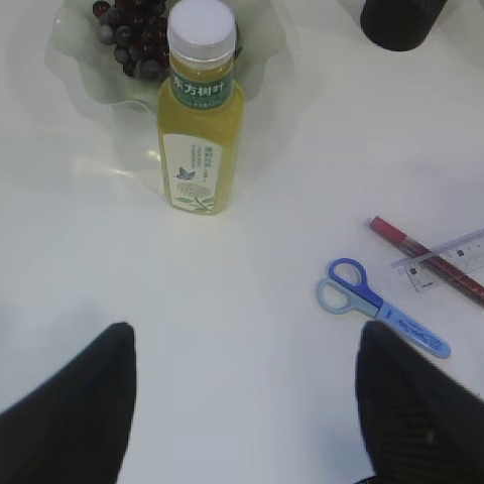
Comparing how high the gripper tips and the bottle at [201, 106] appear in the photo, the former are lower.
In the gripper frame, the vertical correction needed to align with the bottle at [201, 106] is 29 mm up.
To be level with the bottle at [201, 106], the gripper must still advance 232 mm.
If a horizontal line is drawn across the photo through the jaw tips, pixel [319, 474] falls below it.
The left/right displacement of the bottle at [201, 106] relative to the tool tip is 29 mm to the left.
